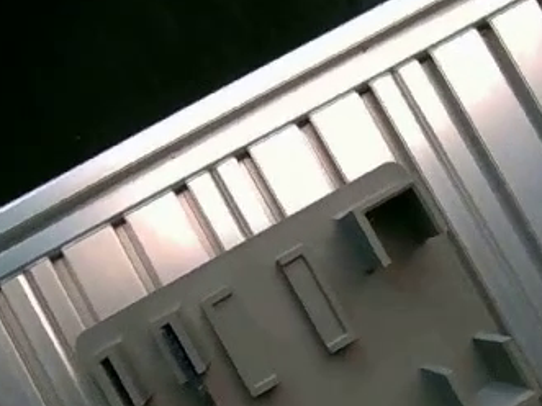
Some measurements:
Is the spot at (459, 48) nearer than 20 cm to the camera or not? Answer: nope
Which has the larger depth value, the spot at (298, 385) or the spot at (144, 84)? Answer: the spot at (144, 84)
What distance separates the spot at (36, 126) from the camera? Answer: 115.9 cm
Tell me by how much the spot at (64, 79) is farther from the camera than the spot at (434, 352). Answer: 82.0 cm
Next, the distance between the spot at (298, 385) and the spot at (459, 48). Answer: 21.4 cm
